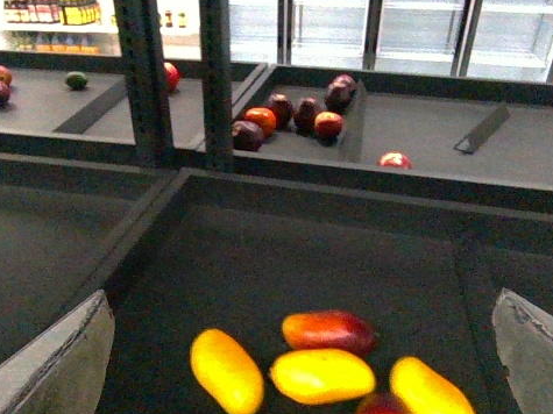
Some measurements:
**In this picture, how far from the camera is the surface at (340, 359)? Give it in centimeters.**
approximately 55.8 cm

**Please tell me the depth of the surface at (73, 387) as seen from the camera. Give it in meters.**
approximately 0.082 m

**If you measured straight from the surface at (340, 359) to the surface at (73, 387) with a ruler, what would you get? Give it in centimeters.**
approximately 51.2 cm

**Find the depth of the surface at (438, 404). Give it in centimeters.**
approximately 50.9 cm

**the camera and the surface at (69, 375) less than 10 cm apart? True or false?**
true

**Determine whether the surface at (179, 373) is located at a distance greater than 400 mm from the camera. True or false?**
true

